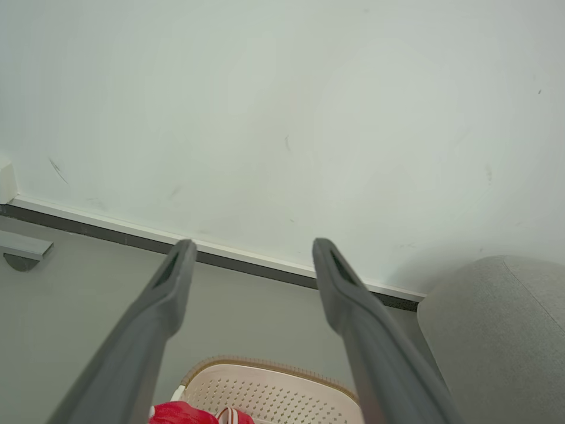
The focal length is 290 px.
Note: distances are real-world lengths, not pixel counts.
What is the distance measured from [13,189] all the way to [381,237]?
88.5 cm

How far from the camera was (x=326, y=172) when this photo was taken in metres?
0.628

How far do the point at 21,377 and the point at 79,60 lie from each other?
0.559 meters

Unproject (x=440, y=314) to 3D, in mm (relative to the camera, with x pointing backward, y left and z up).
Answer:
(-634, -333, -218)

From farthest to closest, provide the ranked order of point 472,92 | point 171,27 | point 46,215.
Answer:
point 46,215, point 472,92, point 171,27

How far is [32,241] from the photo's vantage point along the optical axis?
52.3 centimetres

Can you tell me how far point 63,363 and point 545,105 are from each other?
99.3 centimetres

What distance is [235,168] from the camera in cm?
61.0

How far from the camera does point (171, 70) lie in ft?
1.642

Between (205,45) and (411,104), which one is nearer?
(205,45)

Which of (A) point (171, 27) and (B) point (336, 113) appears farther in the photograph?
(B) point (336, 113)

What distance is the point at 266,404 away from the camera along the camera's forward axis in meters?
0.463

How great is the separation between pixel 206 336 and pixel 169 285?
57.3 centimetres

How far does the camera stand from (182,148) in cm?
57.8

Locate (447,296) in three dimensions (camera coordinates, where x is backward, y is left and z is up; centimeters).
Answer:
(-63.5, -34.6, -17.9)

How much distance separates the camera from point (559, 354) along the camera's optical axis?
0.436 metres

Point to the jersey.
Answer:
(182,413)

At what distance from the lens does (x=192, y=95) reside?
526 millimetres

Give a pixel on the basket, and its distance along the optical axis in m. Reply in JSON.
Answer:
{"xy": [276, 388], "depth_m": 0.446}
